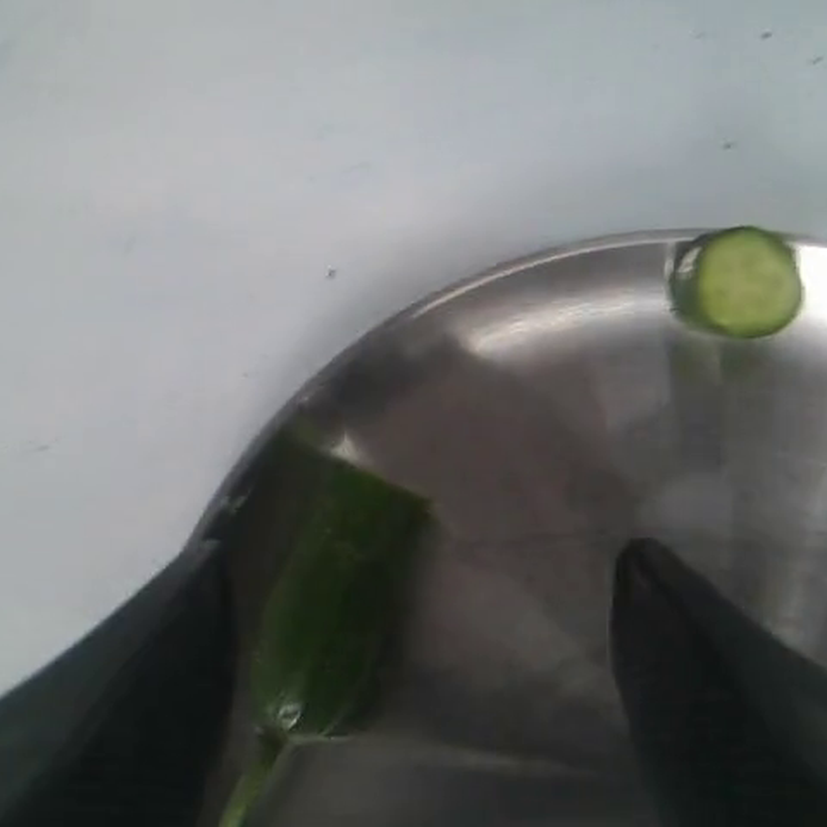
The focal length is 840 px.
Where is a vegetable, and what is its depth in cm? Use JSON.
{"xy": [736, 285], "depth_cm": 20.4}
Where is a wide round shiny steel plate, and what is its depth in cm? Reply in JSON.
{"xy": [569, 422], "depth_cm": 21.7}
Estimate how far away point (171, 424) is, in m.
0.24
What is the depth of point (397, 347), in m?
0.23
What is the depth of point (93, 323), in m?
0.26
